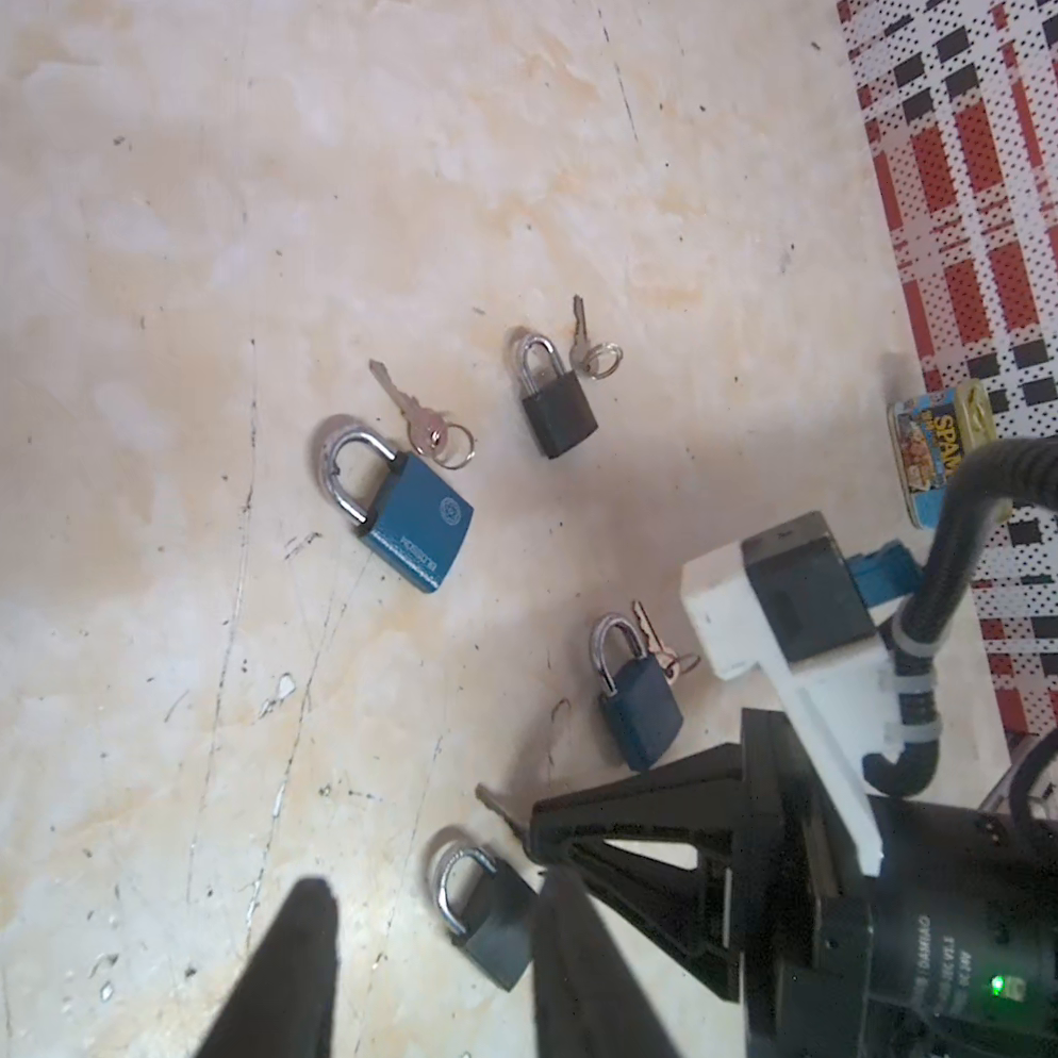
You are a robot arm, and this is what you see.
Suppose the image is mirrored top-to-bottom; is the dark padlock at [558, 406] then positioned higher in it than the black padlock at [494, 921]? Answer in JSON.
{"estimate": "no"}
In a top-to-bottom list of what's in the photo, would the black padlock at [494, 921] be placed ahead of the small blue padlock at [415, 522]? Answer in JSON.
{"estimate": "no"}
